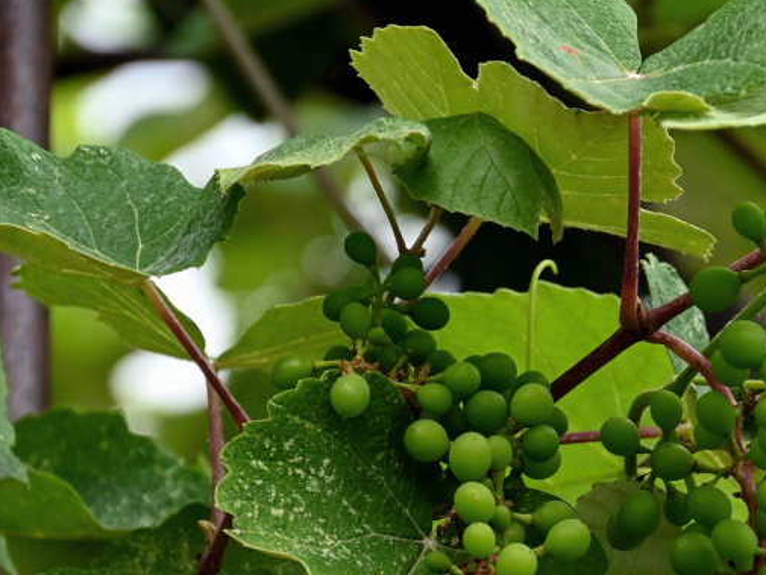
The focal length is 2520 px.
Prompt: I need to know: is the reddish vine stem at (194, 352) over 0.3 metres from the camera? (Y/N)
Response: Y.

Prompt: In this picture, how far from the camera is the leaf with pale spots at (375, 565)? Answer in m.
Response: It's about 0.533 metres away.

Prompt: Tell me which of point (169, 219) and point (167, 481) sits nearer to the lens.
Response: Point (169, 219) is closest.

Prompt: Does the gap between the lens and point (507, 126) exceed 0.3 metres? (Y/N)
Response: Y.

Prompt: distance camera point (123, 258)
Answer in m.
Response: Roughly 0.566 metres from the viewpoint.

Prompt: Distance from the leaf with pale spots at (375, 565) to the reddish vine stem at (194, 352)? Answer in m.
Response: approx 0.080 metres

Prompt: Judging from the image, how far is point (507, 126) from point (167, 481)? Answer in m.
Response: Somewhere around 0.208 metres.

